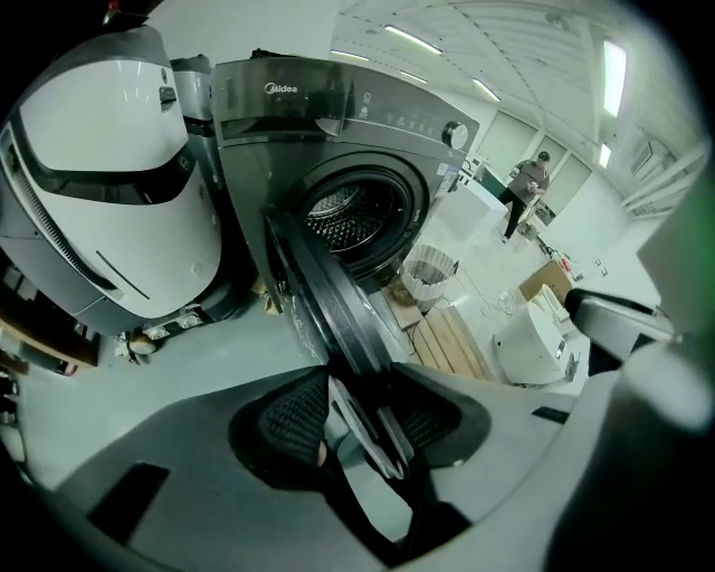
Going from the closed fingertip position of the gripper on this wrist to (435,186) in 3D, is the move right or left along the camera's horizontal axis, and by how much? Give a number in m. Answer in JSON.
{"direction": "right", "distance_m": 0.224}

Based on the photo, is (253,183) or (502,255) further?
(502,255)

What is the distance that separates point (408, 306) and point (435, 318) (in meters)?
0.322

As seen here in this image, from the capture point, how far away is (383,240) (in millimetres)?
686

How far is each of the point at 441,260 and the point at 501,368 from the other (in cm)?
125.6

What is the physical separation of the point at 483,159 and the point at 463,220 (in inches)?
178.07

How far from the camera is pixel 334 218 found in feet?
2.716

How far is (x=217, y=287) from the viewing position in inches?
24.30

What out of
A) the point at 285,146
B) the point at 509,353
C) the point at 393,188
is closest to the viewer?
the point at 285,146

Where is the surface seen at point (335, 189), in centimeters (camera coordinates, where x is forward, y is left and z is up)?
(35.5, 5.0, 21.4)

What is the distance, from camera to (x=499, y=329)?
1516mm

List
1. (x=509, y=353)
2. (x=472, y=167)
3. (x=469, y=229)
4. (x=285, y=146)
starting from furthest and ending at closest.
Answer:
(x=472, y=167) > (x=469, y=229) > (x=509, y=353) > (x=285, y=146)

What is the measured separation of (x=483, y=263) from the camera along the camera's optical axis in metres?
2.091

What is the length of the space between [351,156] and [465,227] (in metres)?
2.528

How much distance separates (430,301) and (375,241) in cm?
61.1

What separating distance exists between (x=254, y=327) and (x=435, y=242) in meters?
2.127

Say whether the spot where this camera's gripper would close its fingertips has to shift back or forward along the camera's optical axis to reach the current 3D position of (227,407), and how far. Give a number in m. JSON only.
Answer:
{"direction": "back", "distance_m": 0.066}

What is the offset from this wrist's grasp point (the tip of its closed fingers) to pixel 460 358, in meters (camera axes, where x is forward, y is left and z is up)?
(0.964, -0.752, -0.500)

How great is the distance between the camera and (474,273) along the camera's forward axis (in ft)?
6.240

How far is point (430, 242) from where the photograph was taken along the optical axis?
6.651 ft

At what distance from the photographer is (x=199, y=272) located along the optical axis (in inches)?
19.72

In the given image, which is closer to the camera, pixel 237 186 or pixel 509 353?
pixel 237 186

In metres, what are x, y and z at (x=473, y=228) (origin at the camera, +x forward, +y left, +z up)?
(2.081, -1.647, 0.780)

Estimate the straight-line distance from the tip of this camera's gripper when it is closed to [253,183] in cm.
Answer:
36.3

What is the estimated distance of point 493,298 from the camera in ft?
5.708

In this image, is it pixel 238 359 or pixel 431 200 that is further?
pixel 238 359

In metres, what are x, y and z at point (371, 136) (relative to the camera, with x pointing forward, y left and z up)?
(0.269, -0.027, 0.286)
